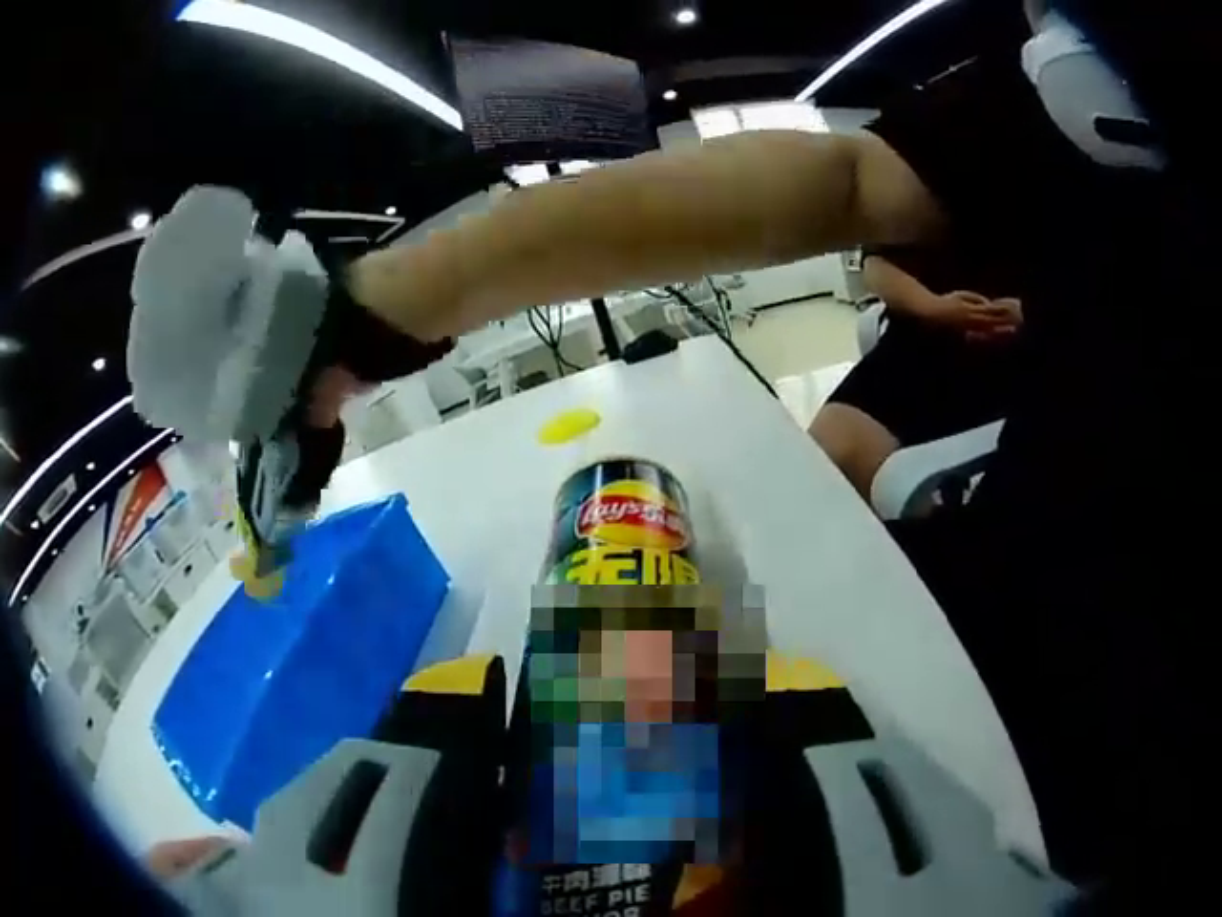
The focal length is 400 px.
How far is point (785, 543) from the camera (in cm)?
19.4
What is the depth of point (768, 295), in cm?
407.3
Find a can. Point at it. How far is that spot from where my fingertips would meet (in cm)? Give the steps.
Where the fingertips would meet: at (616, 620), depth ~ 12.4 cm
Can: at (621, 524), depth ~ 13.4 cm
Ahead = object depth - fingertip depth = 13.4 - 12.4 = 1.0 cm
Right of the fingertips ~ 0.2 cm
Down from the fingertips ~ -3.1 cm
Straight-line distance = sqrt(ahead**2 + right**2 + down**2) = sqrt(1.0**2 + 0.2**2 + (-3.1)**2) = 3.3 cm
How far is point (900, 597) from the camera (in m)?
0.137
